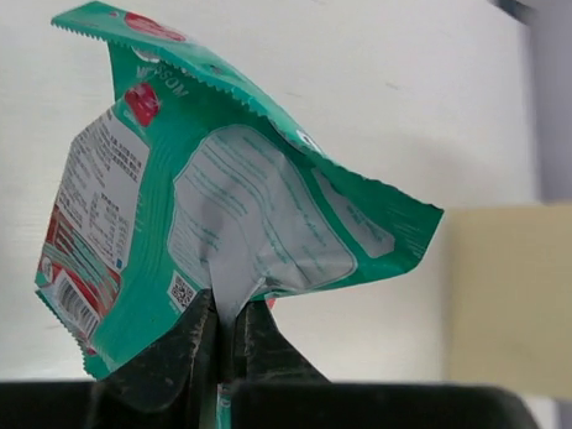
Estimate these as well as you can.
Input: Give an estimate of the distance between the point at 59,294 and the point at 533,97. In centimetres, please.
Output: 78.6
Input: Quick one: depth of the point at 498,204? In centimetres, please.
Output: 66.9
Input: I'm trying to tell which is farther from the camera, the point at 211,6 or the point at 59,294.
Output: point at 211,6
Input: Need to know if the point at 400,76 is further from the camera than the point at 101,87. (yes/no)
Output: yes
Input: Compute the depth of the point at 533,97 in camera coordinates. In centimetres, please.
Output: 78.0
